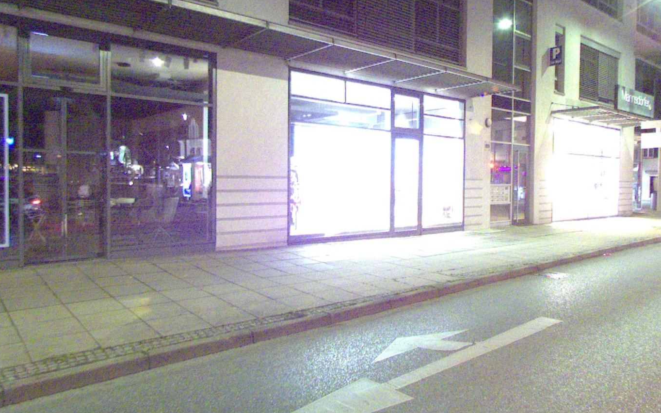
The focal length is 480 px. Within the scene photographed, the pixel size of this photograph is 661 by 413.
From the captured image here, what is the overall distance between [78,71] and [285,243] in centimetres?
559

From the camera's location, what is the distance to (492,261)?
8668 millimetres

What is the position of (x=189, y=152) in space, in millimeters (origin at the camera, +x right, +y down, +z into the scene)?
(-3408, -1243, 11447)

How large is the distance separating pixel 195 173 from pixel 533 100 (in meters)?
11.4

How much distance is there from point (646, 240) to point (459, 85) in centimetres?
620

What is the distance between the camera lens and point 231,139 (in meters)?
8.79

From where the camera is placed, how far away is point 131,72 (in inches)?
401

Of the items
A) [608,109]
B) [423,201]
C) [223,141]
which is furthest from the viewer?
[608,109]

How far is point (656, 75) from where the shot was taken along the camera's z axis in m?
23.4

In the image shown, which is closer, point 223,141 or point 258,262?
point 258,262

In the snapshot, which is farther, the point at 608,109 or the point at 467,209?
the point at 608,109

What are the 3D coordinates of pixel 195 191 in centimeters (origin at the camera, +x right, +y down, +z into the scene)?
(-325, -34, 1146)

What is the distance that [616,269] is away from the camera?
8.71m

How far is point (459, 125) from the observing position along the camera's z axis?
13.7m

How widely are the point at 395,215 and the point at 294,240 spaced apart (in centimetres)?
332

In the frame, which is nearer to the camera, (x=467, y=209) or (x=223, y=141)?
(x=223, y=141)

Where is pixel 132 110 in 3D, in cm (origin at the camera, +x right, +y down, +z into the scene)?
(-552, -256, 1311)

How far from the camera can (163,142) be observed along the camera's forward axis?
12.7 m

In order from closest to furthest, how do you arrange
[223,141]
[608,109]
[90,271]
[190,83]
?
[90,271]
[223,141]
[190,83]
[608,109]

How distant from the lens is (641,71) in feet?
83.5

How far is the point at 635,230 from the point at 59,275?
49.9 ft

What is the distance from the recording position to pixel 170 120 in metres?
12.4

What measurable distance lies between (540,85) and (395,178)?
277 inches
